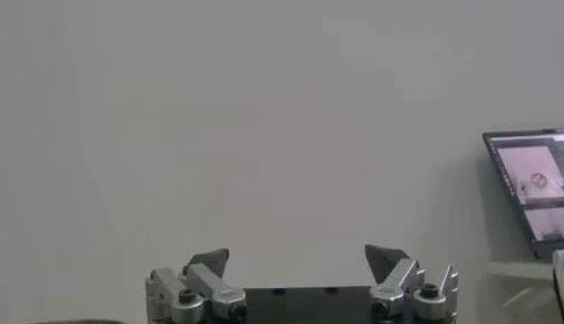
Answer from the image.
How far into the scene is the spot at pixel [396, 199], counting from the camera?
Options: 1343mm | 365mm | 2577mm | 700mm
700mm
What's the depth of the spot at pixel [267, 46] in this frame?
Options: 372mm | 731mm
731mm
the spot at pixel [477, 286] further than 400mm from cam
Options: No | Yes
Yes
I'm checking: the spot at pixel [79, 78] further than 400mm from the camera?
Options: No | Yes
Yes
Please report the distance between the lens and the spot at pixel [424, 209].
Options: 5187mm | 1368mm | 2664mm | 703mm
703mm
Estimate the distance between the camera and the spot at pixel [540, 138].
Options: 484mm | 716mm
716mm
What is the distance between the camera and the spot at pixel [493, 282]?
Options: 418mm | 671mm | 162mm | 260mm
671mm
